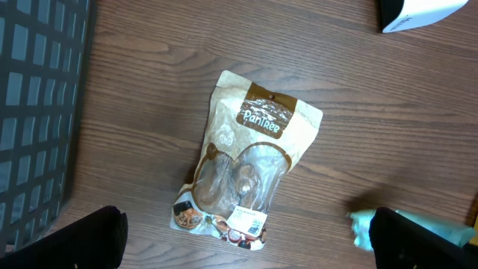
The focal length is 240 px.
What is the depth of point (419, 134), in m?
0.373
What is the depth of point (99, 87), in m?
0.331
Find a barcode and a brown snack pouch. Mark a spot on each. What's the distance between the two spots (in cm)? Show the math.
Barcode: at (252, 231), depth ~ 33.3 cm
Brown snack pouch: at (263, 123), depth ~ 33.3 cm
Offset in the image plane ~ 14.9 cm
Depth offset = 33.3 - 33.3 = 0.0 cm
Distance = sqrt(offset in the image plane**2 + depth offset**2) = sqrt(14.9**2 + 0.0**2) = 14.9 cm
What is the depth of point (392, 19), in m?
0.313
